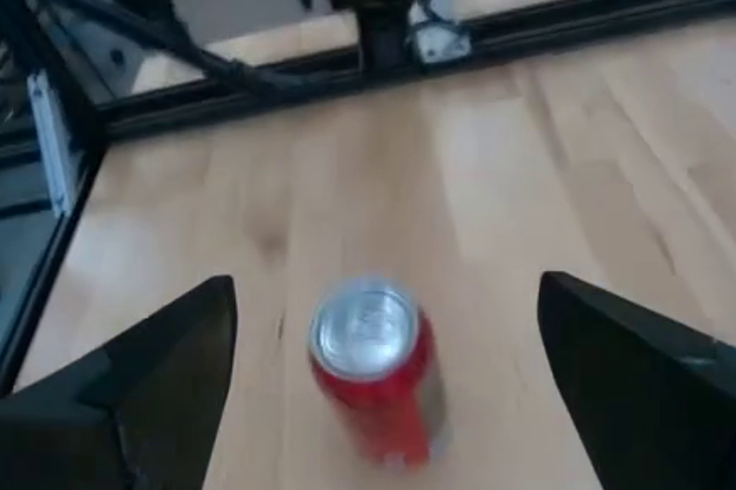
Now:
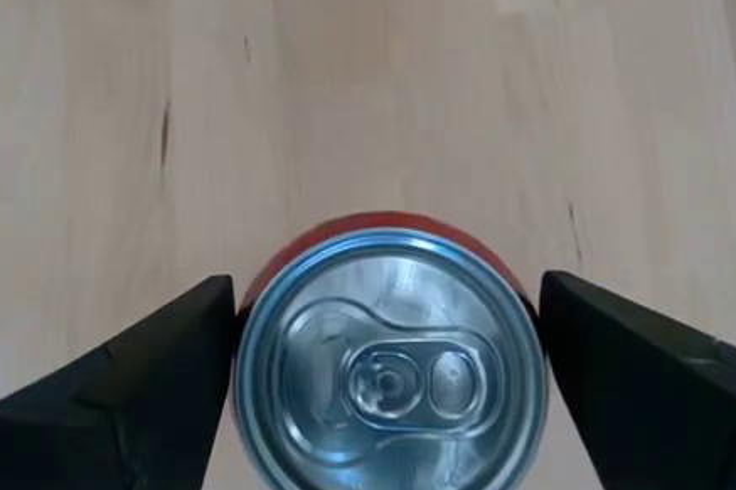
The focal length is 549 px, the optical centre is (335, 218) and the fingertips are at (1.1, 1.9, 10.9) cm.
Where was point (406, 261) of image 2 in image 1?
[378, 296]
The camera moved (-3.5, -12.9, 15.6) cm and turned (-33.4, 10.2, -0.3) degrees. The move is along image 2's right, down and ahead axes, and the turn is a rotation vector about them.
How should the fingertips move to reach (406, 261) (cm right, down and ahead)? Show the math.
In image 1: (378, 296)
Lens distortion: small
Corrected for the turn = (378, 296) rotated by (33.4, -10.2, 0.3) degrees = (277, -43)
Disparity in y = -43 - 261 = -304 px
Pixels from centre = -43 - 218 = -261 px
Depth = (focal length * move down - pixels from centre * move ahead) / disparity = (549 * (-12.9) - (-261) * 15.6) / (-304) = (-7082.1 - (-4071.6)) / (-304) = -3010.5 / (-304) = 9.9 cm
Right of the camera = (x - centre x) * depth / focal length = (406 - 335) * 9.9 / 549 = 1.3 cm
Down from the camera = (y - centre y) * depth / focal length = (261 - 218) * 9.9 / 549 = 0.8 cm
Offset = (right, down, depth) - fingertips = (1.3, 0.8, 9.9) - (1.1, 1.9, 10.9) = (0.2, -1.1, -1.0) cm
Between the fingers? maybe
